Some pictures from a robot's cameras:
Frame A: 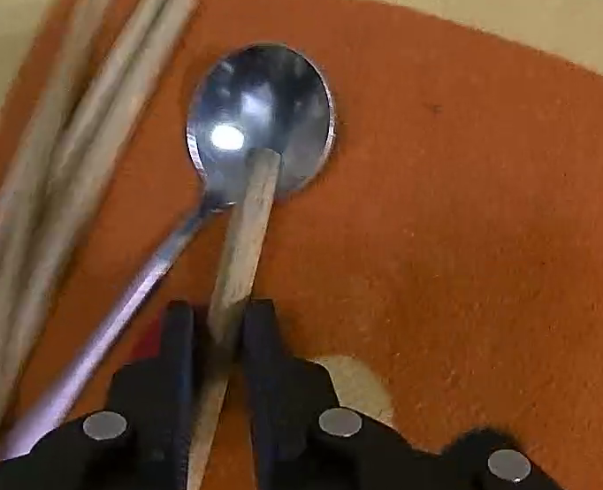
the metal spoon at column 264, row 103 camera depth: 13.0 cm.
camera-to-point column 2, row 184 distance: 15.1 cm.
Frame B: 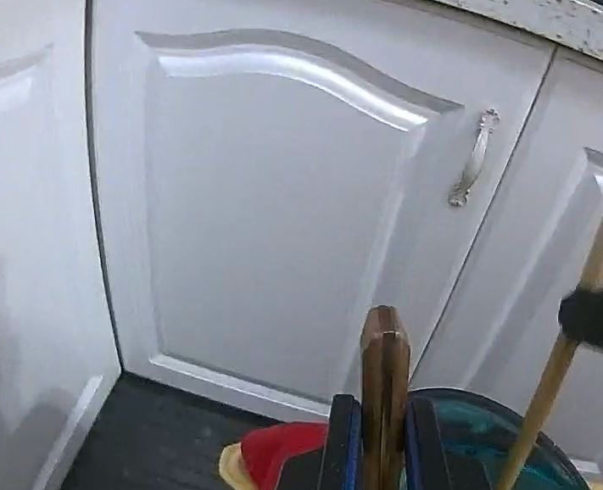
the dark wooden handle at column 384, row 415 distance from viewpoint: 11.0 cm.
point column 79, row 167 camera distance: 57.4 cm.
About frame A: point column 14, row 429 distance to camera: 12.8 cm.
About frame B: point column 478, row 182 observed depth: 48.7 cm.
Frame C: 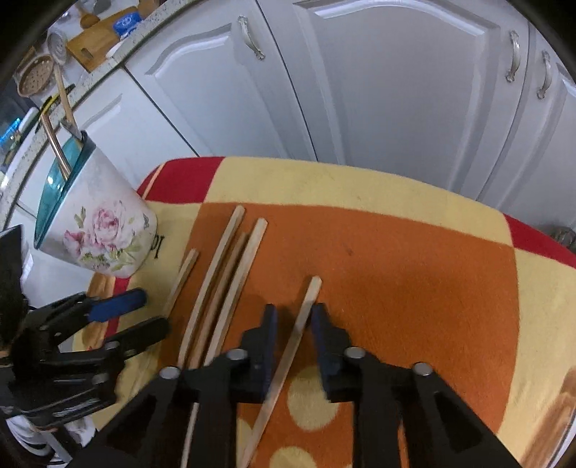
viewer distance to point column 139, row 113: 44.3 cm.
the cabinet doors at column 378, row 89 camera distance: 29.4 cm.
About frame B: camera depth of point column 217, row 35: 46.7 cm.
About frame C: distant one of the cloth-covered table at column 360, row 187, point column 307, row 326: The cloth-covered table at column 360, row 187.
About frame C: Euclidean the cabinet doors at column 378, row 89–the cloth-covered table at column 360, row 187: 30.7 cm.
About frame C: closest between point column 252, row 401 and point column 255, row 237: Point column 252, row 401.
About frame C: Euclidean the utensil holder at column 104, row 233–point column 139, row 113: 57.9 cm.
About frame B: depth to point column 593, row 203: 46.3 cm.
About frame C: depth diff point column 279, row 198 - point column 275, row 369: 4.9 cm.
